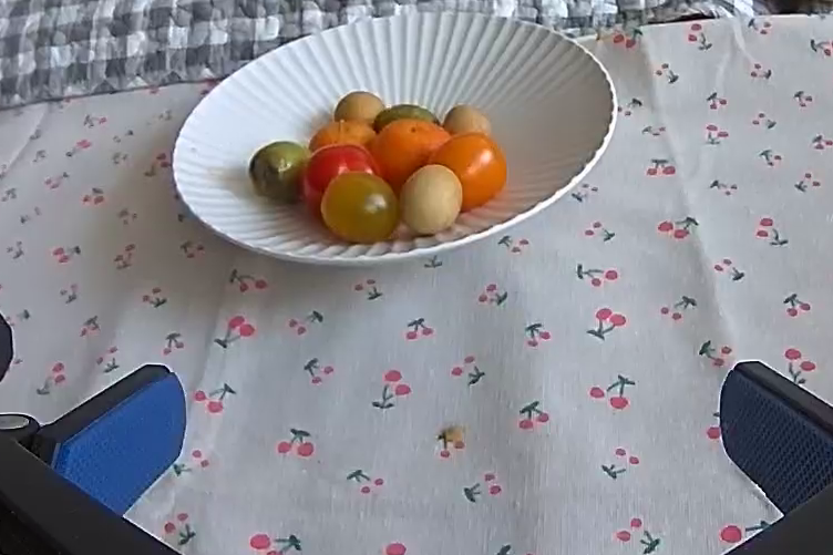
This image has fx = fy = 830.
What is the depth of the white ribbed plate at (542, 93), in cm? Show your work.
Real size ≈ 20.9 cm
Opposite edges: (175, 179), (613, 96)
Size in pixels = √((613 − 175)² + (179 − 96)²) = 446 px
Depth = focal length × real size / size in pixels = 830 × 20.9 / 446 = 38.9 cm
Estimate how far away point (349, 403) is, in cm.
30.1
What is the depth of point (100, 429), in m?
0.10
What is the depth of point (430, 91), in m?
0.45
